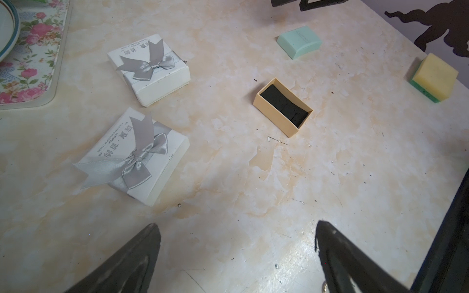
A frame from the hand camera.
How far is the fingertip position from the mint-green block?
345 millimetres
What's the end-effector-frame vertical offset between the gripper's line and the floral tray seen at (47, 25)?
Up by 121 millimetres
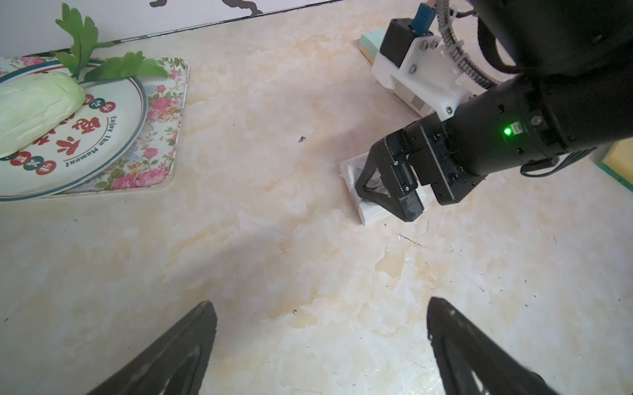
How far is the fingertip position from the floral tray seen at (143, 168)?
287 millimetres
What's the end-effector-frame vertical offset between the gripper's line and the plate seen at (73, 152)?
Up by 5 millimetres
